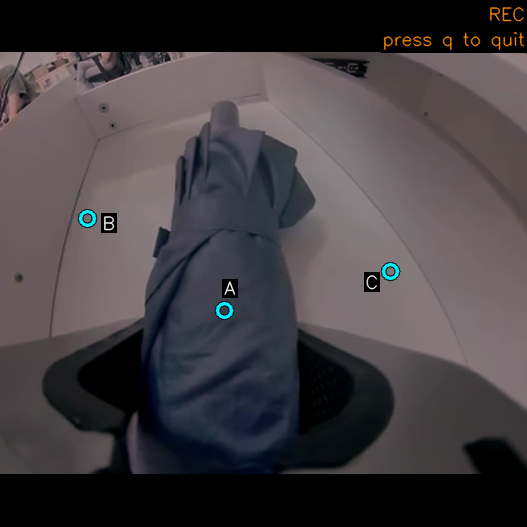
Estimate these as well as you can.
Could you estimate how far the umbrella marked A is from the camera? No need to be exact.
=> ~3 inches
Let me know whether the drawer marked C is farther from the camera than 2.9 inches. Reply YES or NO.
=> YES
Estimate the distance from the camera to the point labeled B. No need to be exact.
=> ~6 inches
